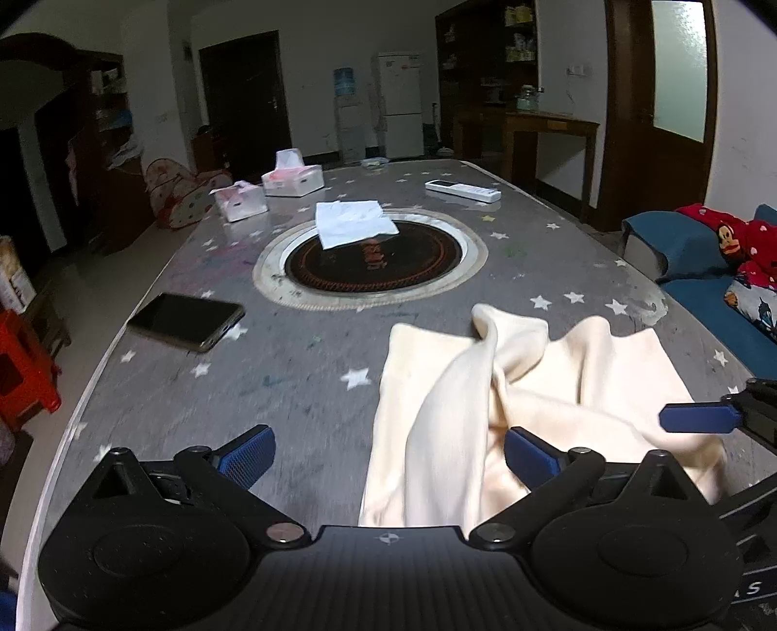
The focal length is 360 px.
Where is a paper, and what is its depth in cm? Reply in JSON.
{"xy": [341, 222], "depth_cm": 55.3}
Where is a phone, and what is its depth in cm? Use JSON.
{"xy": [190, 323], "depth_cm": 35.1}
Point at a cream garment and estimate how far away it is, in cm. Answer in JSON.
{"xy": [592, 389], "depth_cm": 23.3}
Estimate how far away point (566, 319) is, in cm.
32.6
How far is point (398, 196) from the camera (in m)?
0.667
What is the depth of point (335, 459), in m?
0.225
